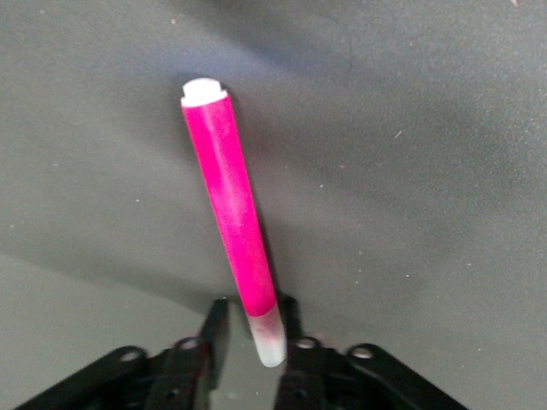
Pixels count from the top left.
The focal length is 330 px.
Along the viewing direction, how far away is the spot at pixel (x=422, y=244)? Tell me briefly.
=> 0.128 m or so.
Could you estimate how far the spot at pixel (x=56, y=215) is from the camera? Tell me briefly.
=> Estimated at 0.145 m.
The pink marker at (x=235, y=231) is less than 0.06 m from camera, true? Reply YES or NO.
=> NO
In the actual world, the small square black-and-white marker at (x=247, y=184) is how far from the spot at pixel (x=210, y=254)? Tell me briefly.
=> I can't see the small square black-and-white marker here.
